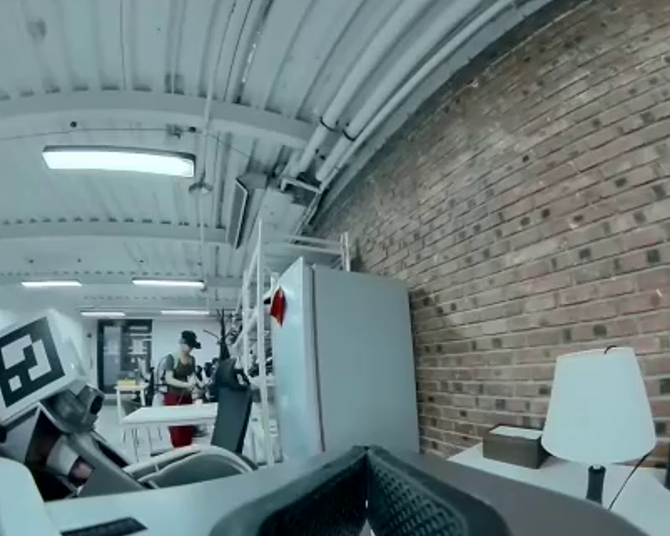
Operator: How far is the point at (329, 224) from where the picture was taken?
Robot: 238.3 centimetres
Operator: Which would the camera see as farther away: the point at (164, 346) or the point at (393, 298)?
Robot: the point at (164, 346)
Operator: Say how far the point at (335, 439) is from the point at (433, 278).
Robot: 84.6 centimetres
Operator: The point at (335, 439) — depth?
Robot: 79.7 centimetres
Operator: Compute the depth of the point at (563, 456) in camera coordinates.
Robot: 22.9 centimetres
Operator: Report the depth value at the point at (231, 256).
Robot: 413.7 centimetres
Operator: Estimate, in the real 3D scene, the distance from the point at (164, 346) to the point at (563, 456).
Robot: 576.3 centimetres
